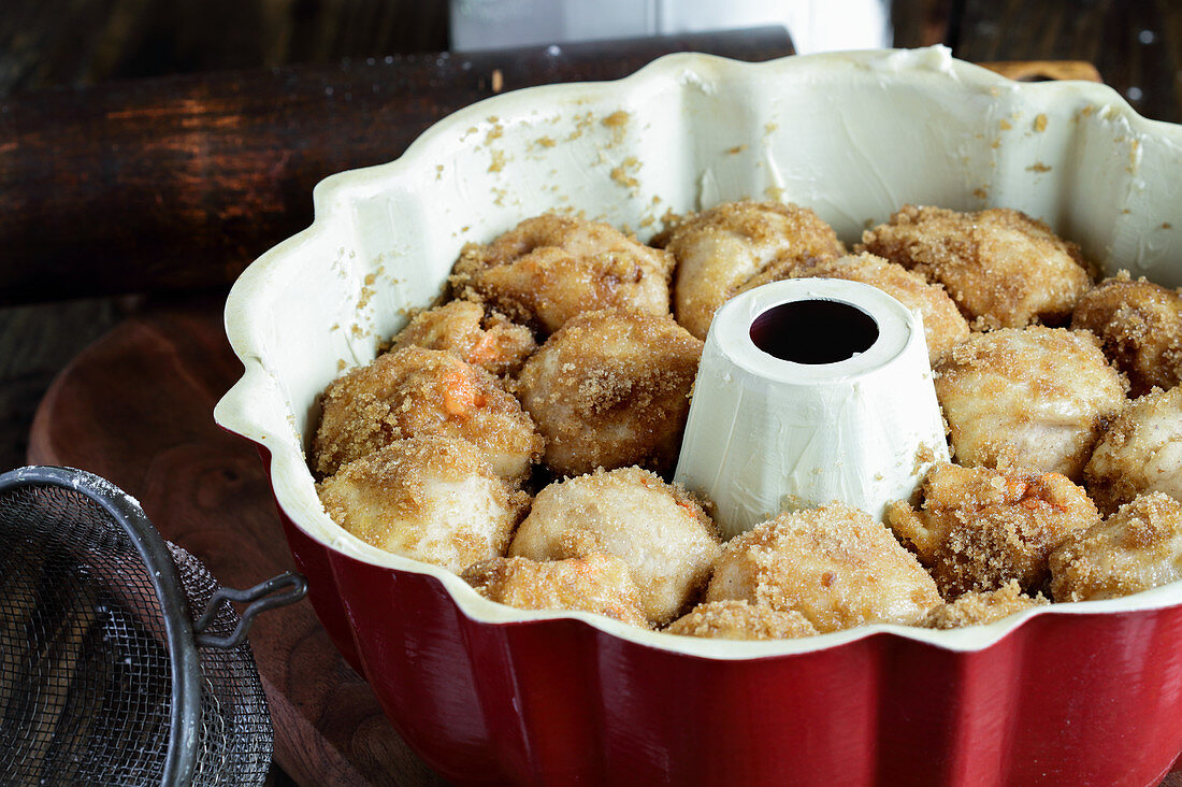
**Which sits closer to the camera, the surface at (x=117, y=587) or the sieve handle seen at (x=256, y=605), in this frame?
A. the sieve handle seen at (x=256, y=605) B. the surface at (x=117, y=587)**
A

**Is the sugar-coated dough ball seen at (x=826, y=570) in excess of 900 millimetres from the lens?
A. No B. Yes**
A

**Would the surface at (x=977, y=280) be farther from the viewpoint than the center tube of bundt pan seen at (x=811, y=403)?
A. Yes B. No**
A

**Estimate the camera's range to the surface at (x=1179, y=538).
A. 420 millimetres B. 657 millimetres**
A

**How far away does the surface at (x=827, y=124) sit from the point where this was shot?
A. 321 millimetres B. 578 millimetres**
B

